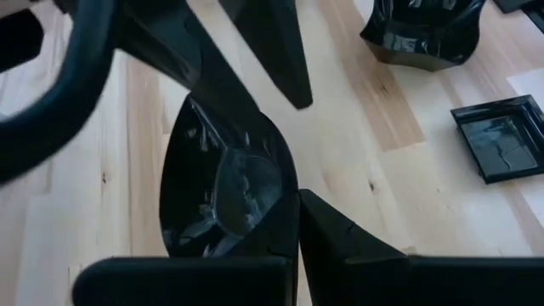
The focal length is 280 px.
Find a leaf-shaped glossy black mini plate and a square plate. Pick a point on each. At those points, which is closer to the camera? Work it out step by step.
Leaf-shaped glossy black mini plate: pixel (223, 189), depth ≈ 12.5 cm
Square plate: pixel (501, 144), depth ≈ 21.0 cm
Comparison: 12.5 < 21.0
Closer to the camera: leaf-shaped glossy black mini plate
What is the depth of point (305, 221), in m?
0.09
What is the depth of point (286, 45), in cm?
11.0
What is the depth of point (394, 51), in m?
0.23
